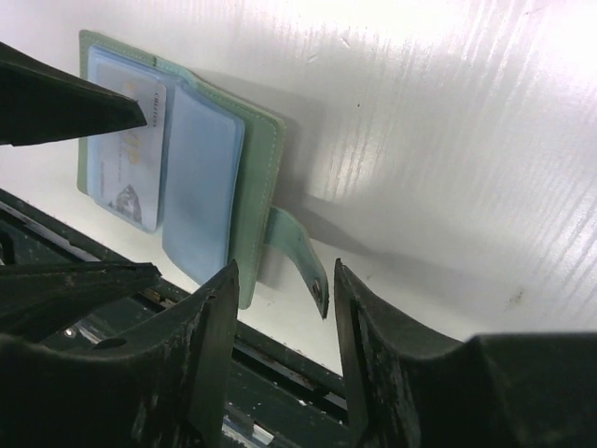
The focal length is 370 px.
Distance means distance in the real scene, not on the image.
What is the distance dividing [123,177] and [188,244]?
69 millimetres

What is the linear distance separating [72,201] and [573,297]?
311 millimetres

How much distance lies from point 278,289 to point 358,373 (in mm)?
118

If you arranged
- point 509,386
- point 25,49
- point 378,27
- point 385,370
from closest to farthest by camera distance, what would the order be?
1. point 509,386
2. point 385,370
3. point 378,27
4. point 25,49

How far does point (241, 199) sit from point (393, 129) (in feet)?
0.24

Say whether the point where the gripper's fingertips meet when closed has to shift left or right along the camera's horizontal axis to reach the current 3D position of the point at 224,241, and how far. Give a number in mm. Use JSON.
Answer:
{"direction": "left", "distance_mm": 30}

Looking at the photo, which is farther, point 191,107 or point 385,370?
point 191,107

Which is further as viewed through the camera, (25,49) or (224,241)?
(25,49)

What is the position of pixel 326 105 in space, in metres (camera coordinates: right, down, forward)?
(0.011, -0.053, 0.162)

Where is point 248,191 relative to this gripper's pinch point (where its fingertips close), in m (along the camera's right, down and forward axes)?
(-0.017, -0.035, 0.015)

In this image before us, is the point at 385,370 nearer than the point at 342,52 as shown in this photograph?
Yes

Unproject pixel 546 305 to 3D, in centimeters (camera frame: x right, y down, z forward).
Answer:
(9.9, 3.2, 14.6)

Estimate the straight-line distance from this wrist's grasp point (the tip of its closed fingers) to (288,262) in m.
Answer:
0.05

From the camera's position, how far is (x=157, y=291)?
269 millimetres

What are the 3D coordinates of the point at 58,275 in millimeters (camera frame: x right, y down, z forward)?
(-78, 16, 117)

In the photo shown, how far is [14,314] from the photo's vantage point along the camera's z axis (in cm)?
11.6

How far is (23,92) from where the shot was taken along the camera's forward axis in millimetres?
140

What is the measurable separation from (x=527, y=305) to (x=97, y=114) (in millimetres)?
201

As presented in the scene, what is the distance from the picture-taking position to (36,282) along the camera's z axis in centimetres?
11.1

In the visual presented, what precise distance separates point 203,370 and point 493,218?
0.12m

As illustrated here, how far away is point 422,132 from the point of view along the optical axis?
0.483 feet

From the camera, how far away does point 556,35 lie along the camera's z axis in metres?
0.12

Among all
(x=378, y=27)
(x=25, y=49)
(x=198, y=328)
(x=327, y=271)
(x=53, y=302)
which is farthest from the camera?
(x=25, y=49)

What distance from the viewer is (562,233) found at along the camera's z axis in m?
0.14

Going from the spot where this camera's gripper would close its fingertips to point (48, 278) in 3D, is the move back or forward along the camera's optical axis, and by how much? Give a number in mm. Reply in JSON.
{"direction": "back", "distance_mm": 35}

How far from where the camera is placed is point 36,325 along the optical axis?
130 millimetres

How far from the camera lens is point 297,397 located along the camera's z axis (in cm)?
23.2
